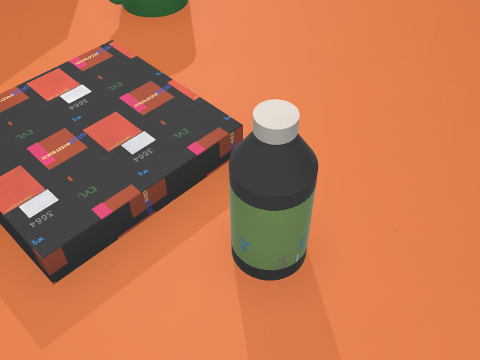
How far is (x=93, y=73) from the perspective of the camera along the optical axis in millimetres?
559

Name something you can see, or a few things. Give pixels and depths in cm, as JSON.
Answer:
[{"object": "bottle", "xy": [271, 193], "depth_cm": 35.2}]

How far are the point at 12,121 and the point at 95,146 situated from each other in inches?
3.67

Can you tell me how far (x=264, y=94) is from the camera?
1.941 ft

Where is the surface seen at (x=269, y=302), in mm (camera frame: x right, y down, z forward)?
(23, 95, 413)

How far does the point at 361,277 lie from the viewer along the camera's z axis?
1.405 feet

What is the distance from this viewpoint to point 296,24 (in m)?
0.690

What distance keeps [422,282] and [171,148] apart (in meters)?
0.242

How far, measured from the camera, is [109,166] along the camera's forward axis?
0.466m

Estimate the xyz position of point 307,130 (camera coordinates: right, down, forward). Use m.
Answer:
(0.070, -0.051, 0.550)

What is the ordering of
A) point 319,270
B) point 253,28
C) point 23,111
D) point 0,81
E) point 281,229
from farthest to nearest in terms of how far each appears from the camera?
point 253,28 → point 0,81 → point 23,111 → point 319,270 → point 281,229

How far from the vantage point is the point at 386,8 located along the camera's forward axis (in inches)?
28.19

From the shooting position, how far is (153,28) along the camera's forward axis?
0.687 meters

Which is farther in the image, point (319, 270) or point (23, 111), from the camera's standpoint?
point (23, 111)

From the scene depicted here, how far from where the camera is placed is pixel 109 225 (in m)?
0.436

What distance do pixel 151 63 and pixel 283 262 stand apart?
0.331 meters

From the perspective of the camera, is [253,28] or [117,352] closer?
[117,352]

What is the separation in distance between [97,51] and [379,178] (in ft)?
1.092
